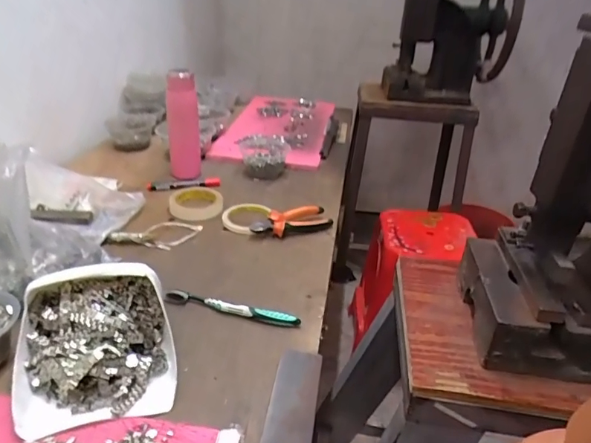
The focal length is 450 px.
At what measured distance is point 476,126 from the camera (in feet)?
5.51

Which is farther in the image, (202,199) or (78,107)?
(78,107)

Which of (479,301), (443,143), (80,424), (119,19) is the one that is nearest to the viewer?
(80,424)

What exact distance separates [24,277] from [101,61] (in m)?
0.73

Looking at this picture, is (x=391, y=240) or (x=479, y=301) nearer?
(x=479, y=301)

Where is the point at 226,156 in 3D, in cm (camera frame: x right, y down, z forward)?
(-16.2, -15.2, 105.6)

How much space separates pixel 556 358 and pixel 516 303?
3.22 inches

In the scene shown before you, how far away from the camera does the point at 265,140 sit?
1.09m

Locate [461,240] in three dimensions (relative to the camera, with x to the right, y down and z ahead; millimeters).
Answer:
(491, 56, 1338)

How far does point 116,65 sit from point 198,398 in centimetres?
100.5

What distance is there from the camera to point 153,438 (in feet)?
1.39

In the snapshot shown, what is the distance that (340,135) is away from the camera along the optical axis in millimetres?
1303

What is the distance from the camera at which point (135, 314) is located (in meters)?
0.53

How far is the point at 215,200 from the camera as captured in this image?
0.87 meters

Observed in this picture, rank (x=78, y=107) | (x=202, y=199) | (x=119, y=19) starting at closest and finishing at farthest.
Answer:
1. (x=202, y=199)
2. (x=78, y=107)
3. (x=119, y=19)

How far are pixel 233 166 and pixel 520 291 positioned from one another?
2.149ft

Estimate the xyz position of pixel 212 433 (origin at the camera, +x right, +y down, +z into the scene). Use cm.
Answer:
(-8.0, 20.4, 43.3)

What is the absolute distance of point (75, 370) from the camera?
17.98 inches

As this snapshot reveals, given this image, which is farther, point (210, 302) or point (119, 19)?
point (119, 19)

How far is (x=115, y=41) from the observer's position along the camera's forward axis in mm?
1225

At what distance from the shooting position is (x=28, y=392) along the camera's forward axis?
449mm

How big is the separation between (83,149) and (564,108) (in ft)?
3.01

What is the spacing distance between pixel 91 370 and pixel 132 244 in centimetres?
29.5
